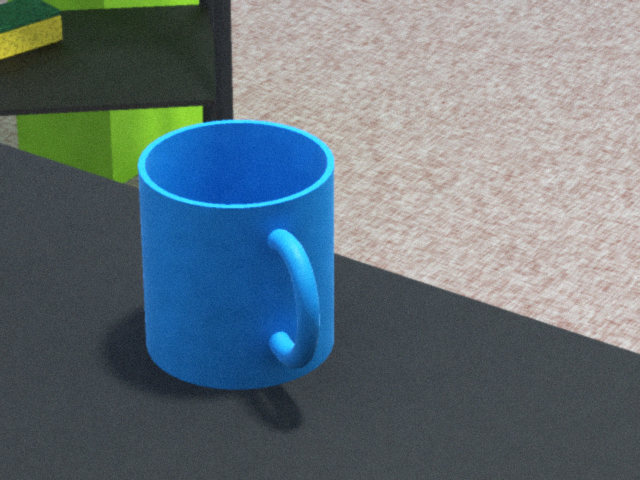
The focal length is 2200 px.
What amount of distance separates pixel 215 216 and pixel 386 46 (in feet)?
6.770

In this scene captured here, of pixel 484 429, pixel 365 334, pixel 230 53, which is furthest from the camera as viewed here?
pixel 230 53

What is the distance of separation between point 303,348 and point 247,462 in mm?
55

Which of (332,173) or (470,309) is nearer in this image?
(332,173)

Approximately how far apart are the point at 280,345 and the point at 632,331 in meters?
1.401

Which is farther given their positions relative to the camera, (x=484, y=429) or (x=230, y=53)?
(x=230, y=53)

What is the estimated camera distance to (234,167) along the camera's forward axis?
104.7 centimetres

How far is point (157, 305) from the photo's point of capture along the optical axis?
1.005 m

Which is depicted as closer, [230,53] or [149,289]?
[149,289]

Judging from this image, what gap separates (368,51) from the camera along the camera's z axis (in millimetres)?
2991

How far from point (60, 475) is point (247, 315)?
11.2 cm

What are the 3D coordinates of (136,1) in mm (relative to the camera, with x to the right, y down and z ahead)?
(-214, -278, 2563)

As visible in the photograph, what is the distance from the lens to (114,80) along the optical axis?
2239mm

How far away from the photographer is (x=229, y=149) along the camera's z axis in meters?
1.042

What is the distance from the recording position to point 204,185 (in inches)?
41.23

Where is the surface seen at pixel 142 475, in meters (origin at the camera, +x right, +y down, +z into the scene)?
(-0.076, 0.101, 0.945)

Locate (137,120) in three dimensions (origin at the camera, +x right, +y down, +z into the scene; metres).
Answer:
(-0.218, -0.143, 2.629)

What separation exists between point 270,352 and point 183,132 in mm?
113

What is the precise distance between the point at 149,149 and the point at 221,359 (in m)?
0.102

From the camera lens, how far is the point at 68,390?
100.5 centimetres

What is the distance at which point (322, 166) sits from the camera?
1015 mm

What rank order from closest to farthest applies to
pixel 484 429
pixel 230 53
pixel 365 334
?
pixel 484 429 < pixel 365 334 < pixel 230 53

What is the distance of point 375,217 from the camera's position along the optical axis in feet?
8.434
